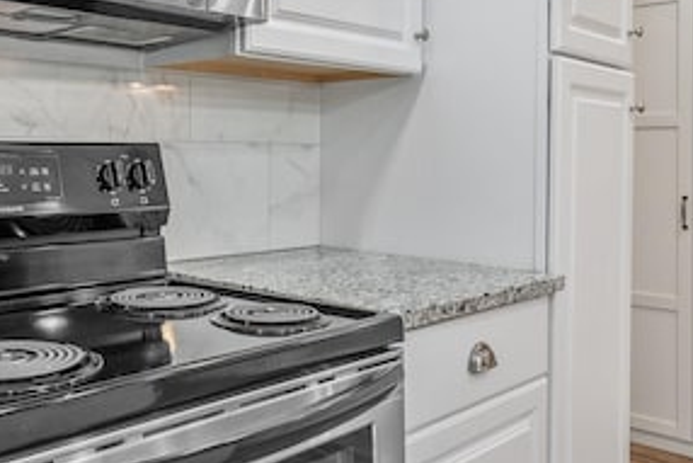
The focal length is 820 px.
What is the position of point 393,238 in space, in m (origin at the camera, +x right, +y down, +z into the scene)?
(0.11, 0.02, 2.15)

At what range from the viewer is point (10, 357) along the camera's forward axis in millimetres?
967

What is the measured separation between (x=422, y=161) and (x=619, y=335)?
69cm

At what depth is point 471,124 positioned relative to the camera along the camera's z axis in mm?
1992

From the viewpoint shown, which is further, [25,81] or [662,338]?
[662,338]

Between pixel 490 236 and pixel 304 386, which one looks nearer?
pixel 304 386

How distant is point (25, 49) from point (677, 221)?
2.83 meters

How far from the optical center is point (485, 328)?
5.61 feet

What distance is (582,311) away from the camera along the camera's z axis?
6.78 ft

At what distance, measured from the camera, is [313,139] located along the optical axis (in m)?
2.26

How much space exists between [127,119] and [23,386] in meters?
0.99

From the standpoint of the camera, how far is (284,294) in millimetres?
1529

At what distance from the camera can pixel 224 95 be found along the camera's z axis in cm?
199

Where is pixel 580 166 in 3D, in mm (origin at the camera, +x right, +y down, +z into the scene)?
(523, -156, 2020)

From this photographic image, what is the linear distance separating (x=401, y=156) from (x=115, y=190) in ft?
2.66

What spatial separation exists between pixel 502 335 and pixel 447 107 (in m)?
0.57

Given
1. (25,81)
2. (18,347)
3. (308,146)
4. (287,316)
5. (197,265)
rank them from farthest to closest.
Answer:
(308,146)
(197,265)
(25,81)
(287,316)
(18,347)

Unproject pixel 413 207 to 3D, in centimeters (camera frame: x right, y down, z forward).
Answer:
(16, -6, 210)

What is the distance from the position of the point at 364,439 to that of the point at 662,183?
2.62 metres

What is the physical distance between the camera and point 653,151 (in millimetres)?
3611

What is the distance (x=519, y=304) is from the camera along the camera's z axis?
5.98ft

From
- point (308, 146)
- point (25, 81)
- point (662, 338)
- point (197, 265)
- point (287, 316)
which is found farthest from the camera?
point (662, 338)

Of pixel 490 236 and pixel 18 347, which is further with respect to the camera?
pixel 490 236
